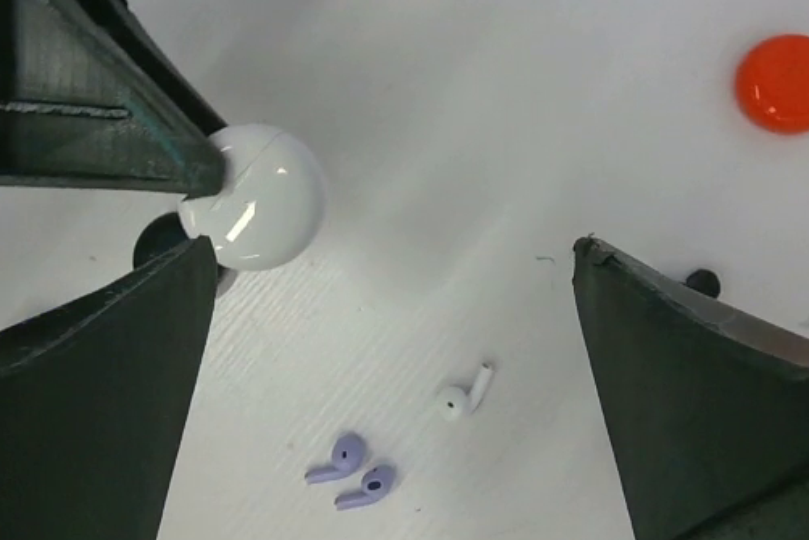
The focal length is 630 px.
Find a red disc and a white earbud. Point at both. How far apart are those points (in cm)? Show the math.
Red disc: at (790, 81), depth ≈ 29.8 cm
White earbud: at (456, 403), depth ≈ 30.4 cm
Gap in the image plane ≈ 22.3 cm
Depth gap = 30.4 - 29.8 = 0.6 cm
Straight-line distance = √(gap in the image plane² + depth gap²) = √(22.3² + 0.6²) = 22.3 cm
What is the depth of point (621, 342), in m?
0.118
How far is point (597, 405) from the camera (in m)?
0.301
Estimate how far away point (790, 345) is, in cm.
8.4
